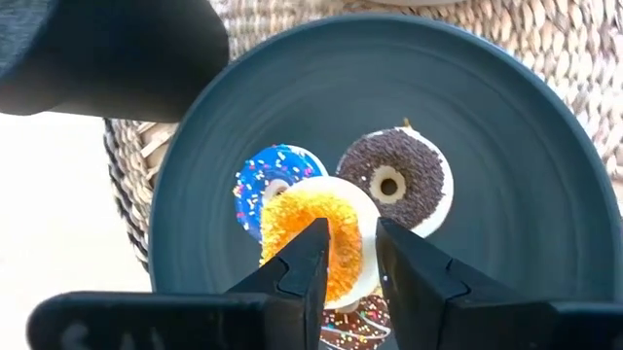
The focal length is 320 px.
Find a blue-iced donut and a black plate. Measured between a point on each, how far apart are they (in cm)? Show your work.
Blue-iced donut: pixel (284, 163), depth ≈ 14.4 cm
Black plate: pixel (355, 72), depth ≈ 14.9 cm
Offset in the image plane ≈ 5.5 cm
Depth offset = 14.9 - 14.4 = 0.5 cm
Straight-line distance = √(offset in the image plane² + depth offset²) = √(5.5² + 0.5²) = 5.5 cm
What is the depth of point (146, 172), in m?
0.203
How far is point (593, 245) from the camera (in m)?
0.105
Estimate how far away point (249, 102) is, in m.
0.161
